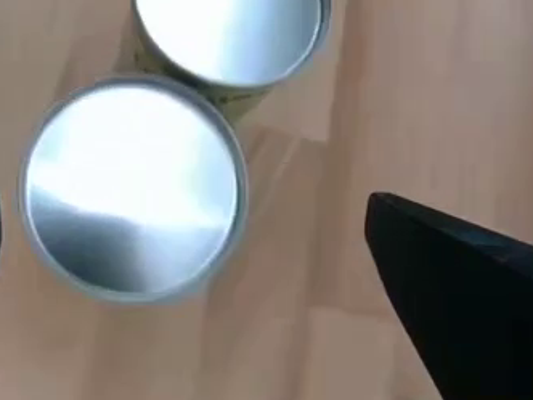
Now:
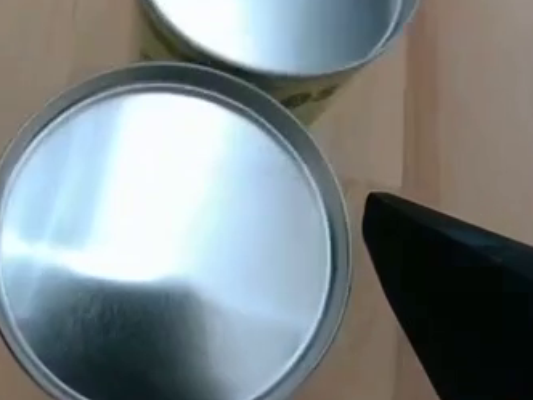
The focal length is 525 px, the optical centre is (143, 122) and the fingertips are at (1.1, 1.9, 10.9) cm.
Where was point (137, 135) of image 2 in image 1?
[120, 126]
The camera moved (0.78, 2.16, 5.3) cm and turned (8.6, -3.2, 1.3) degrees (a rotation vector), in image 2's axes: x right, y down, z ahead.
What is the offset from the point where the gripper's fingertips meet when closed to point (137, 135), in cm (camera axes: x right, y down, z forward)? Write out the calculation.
Same point in image 1: (120, 126)
Lens distortion: small
With the camera's turn undone = (120, 126) rotated by (-8.6, 3.2, -1.3) degrees = (150, 206)
Shift in y = 206 − 135 = 71 px
Pixels from centre = 206 − 122 = 84 px
Depth = (focal length × move down − pixels from centre × move ahead) ÷ shift = (525 × 2.16 − 84 × 5.3) ÷ 71 = (1134 − 445.2) ÷ 71 = 688.8 ÷ 71 = 9.7 cm
Right of the camera = (x − centre x) × depth ÷ focal length = (137 − 143) × 9.7 ÷ 525 = -0.1 cm
Down from the camera = (y − centre y) × depth ÷ focal length = (135 − 122) × 9.7 ÷ 525 = 0.2 cm
From the fingertips = (right, down, depth) − fingertips = (-0.1, 0.2, 9.7) − (1.1, 1.9, 10.9) = (-1.2, -1.7, -1.2) cm
Is that point where the fingertips would close? no
